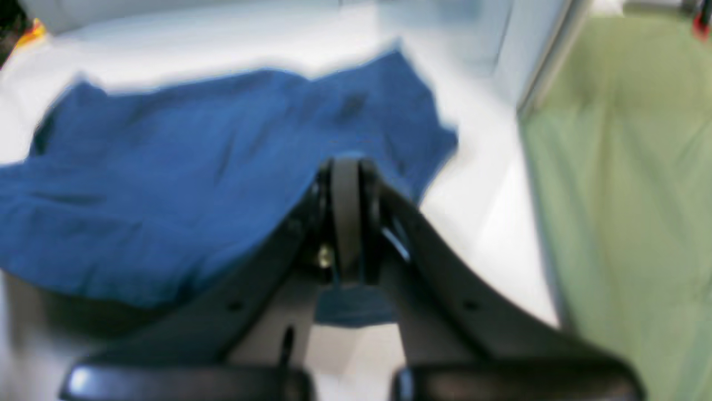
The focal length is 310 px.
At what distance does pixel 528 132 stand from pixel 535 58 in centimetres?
8.2

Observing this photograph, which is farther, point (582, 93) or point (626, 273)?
point (582, 93)

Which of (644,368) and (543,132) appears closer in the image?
(644,368)

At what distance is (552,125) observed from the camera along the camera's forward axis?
0.368 m

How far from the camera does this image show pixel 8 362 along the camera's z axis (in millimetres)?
316

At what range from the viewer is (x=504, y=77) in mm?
421

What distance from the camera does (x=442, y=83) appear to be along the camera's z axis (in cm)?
43.0

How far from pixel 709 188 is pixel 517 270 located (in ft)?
0.742

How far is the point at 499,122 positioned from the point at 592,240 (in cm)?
17.2

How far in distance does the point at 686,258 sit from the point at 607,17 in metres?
0.372

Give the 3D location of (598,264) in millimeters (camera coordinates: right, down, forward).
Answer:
(226, 59, 282)

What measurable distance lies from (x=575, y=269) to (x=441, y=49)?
1.174 ft

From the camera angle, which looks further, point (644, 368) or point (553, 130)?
point (553, 130)

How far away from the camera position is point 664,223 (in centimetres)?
29.8

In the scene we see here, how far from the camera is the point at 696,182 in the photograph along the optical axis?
12.42 inches

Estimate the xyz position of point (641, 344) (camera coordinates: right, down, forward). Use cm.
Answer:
(23.8, 12.0, 25.1)

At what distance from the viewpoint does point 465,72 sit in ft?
1.433

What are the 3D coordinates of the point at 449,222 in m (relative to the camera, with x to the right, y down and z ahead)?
(0.100, 0.023, 0.327)

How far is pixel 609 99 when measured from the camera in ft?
1.245

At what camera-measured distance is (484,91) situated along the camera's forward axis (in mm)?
415

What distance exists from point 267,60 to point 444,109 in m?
0.305
